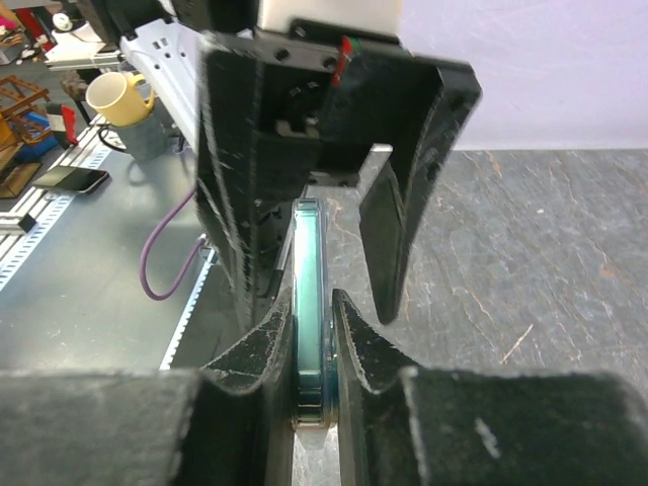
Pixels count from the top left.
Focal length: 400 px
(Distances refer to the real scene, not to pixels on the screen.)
Q: Pixel (56, 123) is how far from pixel (67, 85)?
A: 70.3 cm.
Q: How far does pixel (513, 247) lie from the point of view of this shot?
A: 56.0 cm.
Q: Quick one: pixel (192, 238) or pixel (56, 123), which is farther out from the camera?
A: Pixel (56, 123).
Q: Between pixel (611, 330) and pixel (601, 330), what's the distance?
A: 1.0 cm.
Q: Is pixel (379, 355) farther from the camera than pixel (611, 330), or is it the other way around?
A: Pixel (611, 330).
Q: Estimate the camera's range to pixel (67, 85).
A: 142.3 cm.
Q: Depth estimate for pixel (601, 330), please.
A: 46.6 cm.
